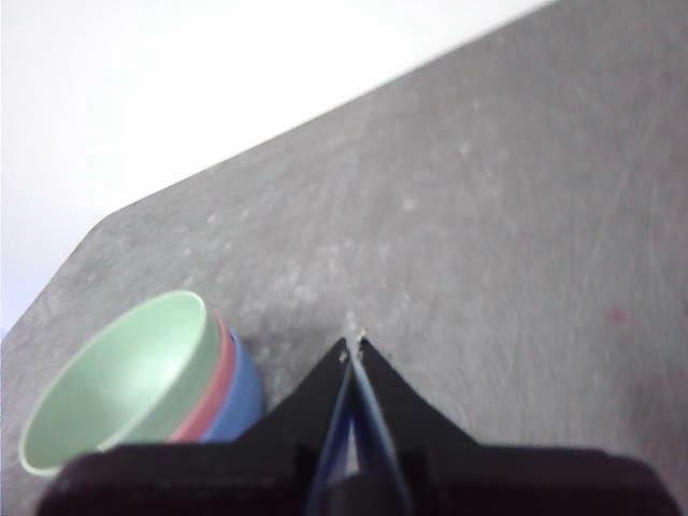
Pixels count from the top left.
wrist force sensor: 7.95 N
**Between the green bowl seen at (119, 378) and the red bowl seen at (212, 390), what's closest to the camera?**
the red bowl

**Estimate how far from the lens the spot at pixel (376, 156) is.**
roughly 61.6 centimeters

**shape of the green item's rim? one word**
Round

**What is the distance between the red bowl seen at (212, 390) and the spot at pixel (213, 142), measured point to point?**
roughly 68.1 centimeters

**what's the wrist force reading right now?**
7.95 N

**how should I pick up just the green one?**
Pinch its rim gently and lift slowly so the ones nested with it don't come along.

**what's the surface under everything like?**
It's a dark grey surface with some light specks and marks.

